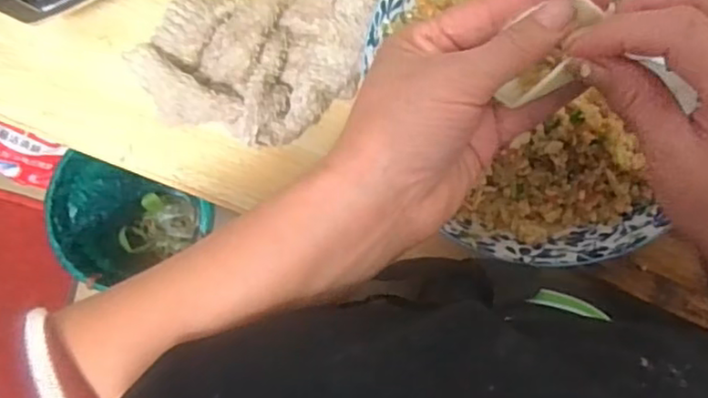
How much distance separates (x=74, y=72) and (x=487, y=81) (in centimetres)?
31.2

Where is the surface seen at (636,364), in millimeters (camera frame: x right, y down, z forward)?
(96, 56, 212)

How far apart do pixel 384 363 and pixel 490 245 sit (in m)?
0.162

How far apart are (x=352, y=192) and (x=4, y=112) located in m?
0.327

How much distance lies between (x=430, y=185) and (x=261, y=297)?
81mm

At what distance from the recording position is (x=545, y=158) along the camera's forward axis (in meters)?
0.356

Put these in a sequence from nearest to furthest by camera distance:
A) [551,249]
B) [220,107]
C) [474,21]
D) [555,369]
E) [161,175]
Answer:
[555,369], [474,21], [551,249], [220,107], [161,175]

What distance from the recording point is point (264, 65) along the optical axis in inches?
16.10

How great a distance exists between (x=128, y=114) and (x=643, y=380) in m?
0.366

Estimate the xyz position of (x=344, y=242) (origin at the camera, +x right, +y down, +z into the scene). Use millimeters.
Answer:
(-3, 18, 256)

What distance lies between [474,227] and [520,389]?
0.175 meters

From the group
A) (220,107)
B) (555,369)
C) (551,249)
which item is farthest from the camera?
(220,107)

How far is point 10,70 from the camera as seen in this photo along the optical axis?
0.465m

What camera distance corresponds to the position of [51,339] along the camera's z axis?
25.3cm

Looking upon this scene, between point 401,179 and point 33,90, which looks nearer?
point 401,179

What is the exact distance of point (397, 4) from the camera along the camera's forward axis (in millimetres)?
374

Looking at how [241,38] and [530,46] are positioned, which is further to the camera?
[241,38]

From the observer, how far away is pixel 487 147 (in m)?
0.300

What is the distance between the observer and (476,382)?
20.5 cm

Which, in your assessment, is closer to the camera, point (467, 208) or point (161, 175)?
point (467, 208)

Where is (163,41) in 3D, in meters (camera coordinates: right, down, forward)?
(-0.120, -0.099, 0.426)

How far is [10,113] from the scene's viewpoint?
46.5cm

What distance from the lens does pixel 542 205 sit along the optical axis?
36.0cm
